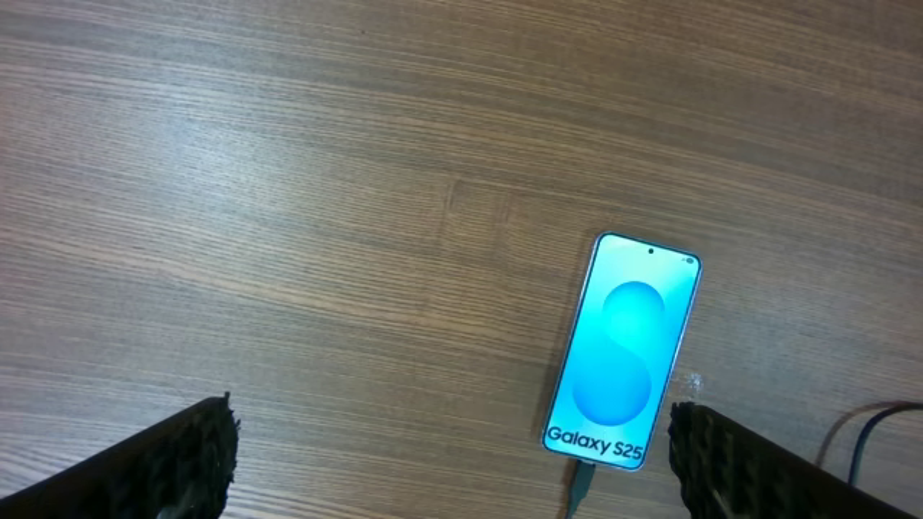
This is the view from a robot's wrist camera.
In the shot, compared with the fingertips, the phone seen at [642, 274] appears higher.
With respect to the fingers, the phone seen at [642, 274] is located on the right.
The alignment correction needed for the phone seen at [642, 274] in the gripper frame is 11 centimeters right and 7 centimeters down.
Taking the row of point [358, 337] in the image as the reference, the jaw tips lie below it.
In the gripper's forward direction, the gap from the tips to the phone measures 19 centimeters.
